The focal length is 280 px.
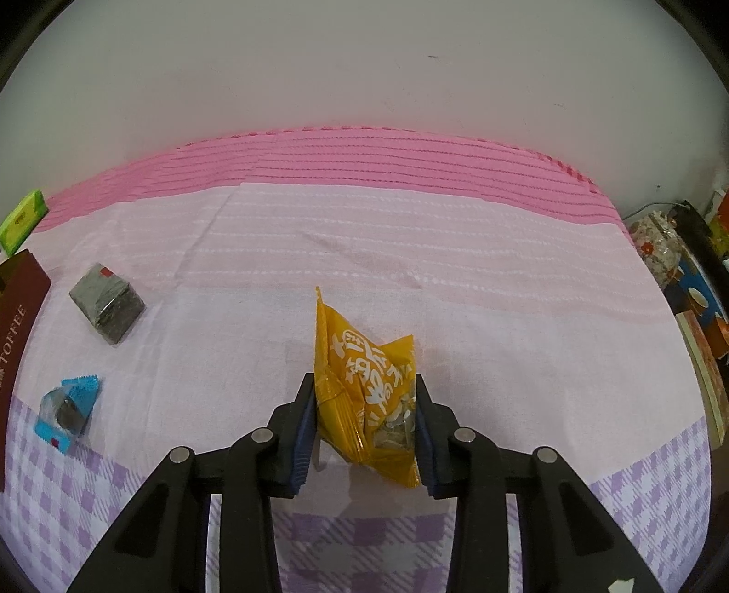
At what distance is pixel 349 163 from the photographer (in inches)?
10.61

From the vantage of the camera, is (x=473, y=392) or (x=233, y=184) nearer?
(x=473, y=392)

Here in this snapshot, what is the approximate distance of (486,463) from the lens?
0.196ft

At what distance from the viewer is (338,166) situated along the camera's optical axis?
26.3 cm

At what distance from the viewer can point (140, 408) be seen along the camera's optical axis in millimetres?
105

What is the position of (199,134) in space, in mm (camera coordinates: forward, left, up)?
(310, 236, 238)

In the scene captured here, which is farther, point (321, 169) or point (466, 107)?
point (466, 107)

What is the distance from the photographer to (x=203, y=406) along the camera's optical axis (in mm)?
112

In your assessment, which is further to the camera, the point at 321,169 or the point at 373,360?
the point at 321,169

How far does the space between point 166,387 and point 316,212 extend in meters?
0.159

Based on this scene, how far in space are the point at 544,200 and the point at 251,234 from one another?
0.304m

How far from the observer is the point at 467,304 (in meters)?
0.161

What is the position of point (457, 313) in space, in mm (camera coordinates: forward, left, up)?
(156, -53, -9)

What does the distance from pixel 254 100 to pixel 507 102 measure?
0.336 m

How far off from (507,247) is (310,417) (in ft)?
0.622

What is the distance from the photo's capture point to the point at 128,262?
0.170 metres

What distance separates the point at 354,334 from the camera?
10.1 cm
